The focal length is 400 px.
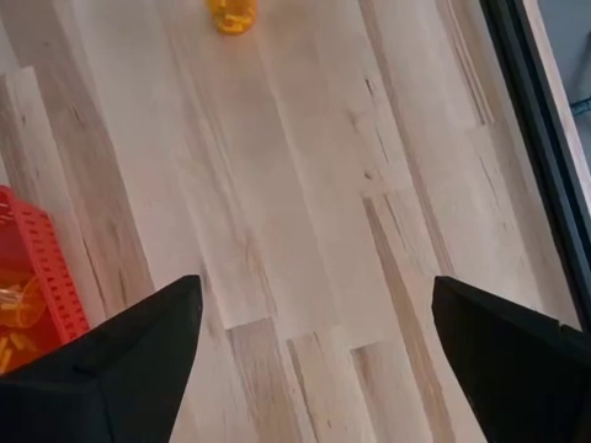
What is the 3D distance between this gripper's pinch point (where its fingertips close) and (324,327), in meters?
0.220

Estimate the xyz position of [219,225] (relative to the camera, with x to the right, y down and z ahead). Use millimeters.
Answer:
(-61, 3, 317)

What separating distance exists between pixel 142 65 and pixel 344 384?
30.2cm

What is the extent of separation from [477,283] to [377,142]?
0.139 m

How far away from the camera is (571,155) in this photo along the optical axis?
0.309 metres

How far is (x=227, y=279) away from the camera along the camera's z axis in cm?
31.6

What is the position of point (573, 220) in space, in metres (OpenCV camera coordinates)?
(0.214, -0.001, 0.313)

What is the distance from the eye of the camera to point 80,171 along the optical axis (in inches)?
12.35

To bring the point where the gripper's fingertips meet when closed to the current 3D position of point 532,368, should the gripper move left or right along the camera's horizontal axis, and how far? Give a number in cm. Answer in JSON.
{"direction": "right", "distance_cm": 3.5}

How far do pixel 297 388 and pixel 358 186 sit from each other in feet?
0.551

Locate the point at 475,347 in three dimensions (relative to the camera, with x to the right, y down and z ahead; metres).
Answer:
(0.039, 0.028, 0.088)

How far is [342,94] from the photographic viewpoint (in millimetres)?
322

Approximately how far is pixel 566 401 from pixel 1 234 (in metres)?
0.368

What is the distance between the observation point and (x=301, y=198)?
32.0 centimetres

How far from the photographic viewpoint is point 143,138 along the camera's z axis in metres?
0.316

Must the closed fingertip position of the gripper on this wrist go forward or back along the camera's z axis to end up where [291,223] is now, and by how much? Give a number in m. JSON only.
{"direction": "forward", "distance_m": 0.210}

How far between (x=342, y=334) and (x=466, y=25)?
0.882ft

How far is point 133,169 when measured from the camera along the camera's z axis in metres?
0.315

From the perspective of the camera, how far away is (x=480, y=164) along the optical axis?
32.5 cm

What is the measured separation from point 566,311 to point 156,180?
346 millimetres

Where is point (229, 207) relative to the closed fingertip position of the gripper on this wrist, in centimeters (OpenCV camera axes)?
(-6.0, -3.0, 20.8)

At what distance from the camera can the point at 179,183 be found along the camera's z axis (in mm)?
316
